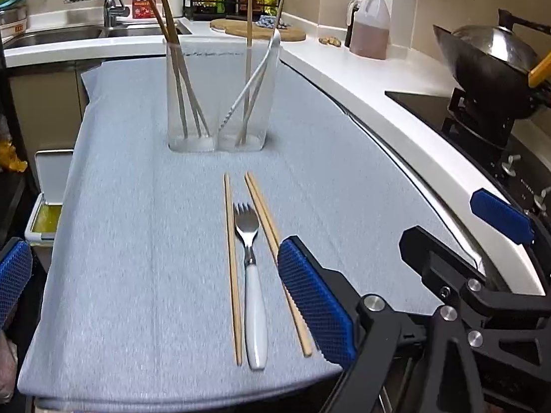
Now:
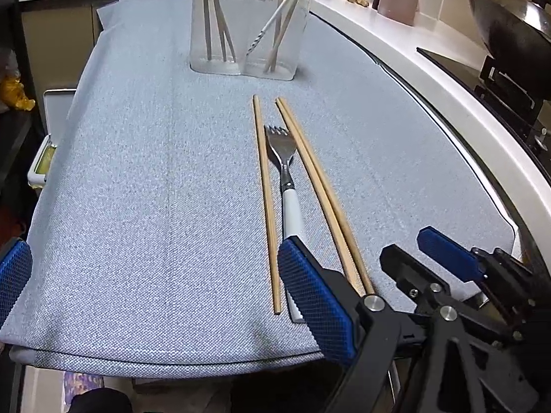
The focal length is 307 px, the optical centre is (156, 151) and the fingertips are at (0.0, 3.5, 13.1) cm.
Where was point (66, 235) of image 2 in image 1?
[75, 314]
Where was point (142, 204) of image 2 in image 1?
[133, 286]
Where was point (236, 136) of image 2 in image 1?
[209, 218]
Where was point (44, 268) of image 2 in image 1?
[61, 340]
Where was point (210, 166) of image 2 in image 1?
[186, 248]
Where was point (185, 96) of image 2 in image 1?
[164, 180]
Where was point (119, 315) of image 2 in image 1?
[120, 372]
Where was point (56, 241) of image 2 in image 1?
[68, 319]
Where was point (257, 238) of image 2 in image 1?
[224, 307]
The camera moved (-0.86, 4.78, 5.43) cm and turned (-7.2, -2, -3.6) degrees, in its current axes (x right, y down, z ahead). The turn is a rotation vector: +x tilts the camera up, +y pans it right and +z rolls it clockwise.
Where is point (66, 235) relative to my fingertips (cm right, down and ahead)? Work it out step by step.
Same point in image 1: (75, 314)
Lens distortion: too large to triangulate
Estimated depth ~ 18.6 cm
Right of the camera ~ -5.8 cm
Down from the camera ~ 5.4 cm
From the fingertips = (right, down, depth) - fingertips = (-5.8, 5.4, 18.6) - (0.0, 3.5, 13.1) = (-5.8, 1.9, 5.5) cm
Between the fingers? no
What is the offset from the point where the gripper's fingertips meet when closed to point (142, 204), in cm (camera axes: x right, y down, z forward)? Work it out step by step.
Same point in image 1: (133, 286)
Lens distortion: too large to triangulate
Estimated depth ~ 21.0 cm
Right of the camera = (x - centre x) * depth / focal length = (142 - 156) * 21.0 / 307 = -1.0 cm
Down from the camera = (y - centre y) * depth / focal length = (204 - 151) * 21.0 / 307 = 3.6 cm
From the fingertips = (right, down, depth) - fingertips = (-1.0, 3.6, 21.0) - (0.0, 3.5, 13.1) = (-1.0, 0.1, 7.9) cm
Between the fingers? no
